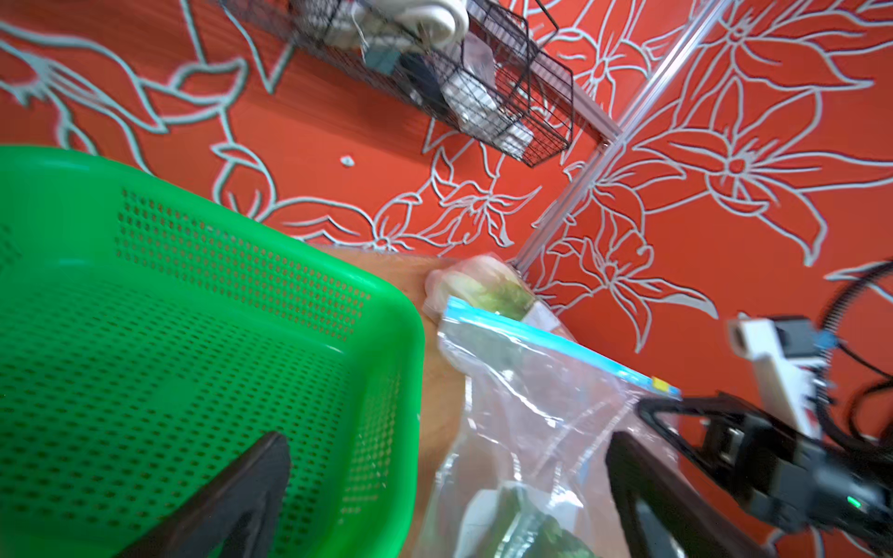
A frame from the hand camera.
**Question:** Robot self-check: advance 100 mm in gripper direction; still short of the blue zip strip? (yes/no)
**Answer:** Yes

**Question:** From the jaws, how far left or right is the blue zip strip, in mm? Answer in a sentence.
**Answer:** It comes to 94 mm right.

